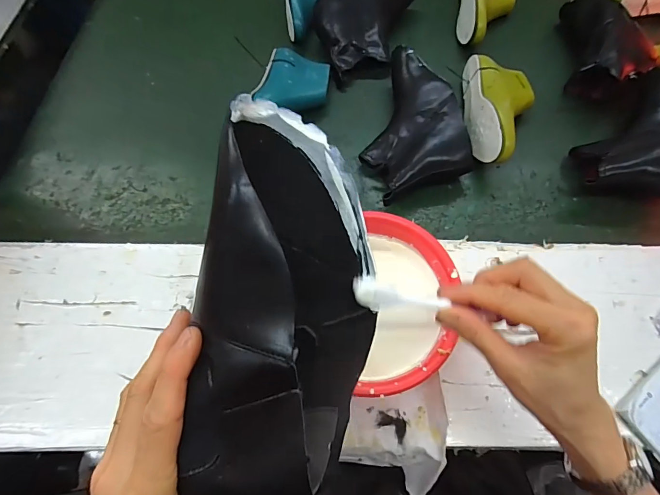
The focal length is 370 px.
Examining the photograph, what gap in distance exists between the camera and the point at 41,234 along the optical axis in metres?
0.564

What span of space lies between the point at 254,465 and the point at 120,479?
0.231 ft

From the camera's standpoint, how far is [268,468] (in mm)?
203

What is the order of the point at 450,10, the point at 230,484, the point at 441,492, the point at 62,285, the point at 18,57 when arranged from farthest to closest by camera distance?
1. the point at 18,57
2. the point at 450,10
3. the point at 62,285
4. the point at 441,492
5. the point at 230,484

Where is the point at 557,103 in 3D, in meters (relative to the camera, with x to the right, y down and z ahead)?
(0.408, -0.256, 0.631)

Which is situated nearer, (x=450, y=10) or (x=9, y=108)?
(x=450, y=10)

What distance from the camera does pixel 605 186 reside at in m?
0.515

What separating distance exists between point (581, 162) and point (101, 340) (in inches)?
27.75

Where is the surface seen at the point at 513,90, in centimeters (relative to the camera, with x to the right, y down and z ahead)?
(29.6, -25.1, 57.4)

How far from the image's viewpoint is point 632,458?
0.781ft

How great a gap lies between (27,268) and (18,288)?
0.026 meters

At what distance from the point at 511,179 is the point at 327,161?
0.413 meters

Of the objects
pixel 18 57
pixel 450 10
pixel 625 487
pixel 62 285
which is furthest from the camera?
pixel 18 57

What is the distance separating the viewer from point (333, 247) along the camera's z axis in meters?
0.272

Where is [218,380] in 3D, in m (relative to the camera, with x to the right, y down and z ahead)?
(-0.059, 0.072, 0.211)

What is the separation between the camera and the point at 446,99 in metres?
0.546

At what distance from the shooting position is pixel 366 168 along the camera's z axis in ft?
1.943

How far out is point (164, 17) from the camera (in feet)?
2.656

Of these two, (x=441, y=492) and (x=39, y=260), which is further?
(x=39, y=260)

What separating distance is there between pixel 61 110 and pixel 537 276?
799 mm

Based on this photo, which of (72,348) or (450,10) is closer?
(72,348)

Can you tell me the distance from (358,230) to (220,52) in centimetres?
64.5

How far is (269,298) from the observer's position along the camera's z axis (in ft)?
0.654
